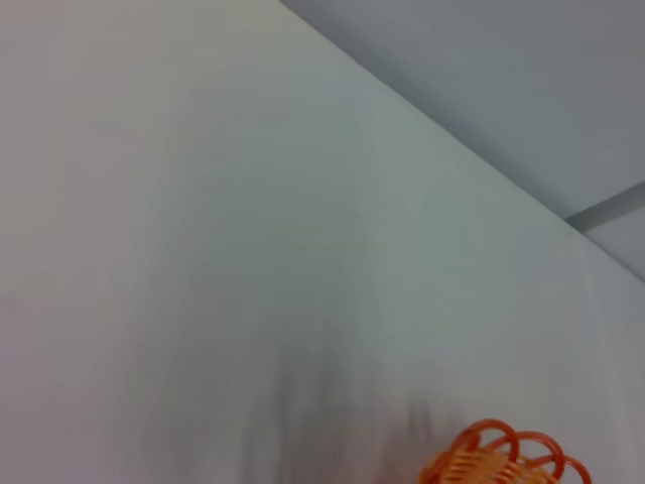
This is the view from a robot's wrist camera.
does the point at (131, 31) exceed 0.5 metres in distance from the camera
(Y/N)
N
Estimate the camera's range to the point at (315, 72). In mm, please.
346
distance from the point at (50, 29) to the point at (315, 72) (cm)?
15.3
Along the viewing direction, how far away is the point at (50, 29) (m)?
0.231
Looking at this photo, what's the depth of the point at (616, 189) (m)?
0.491
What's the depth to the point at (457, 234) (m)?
0.381
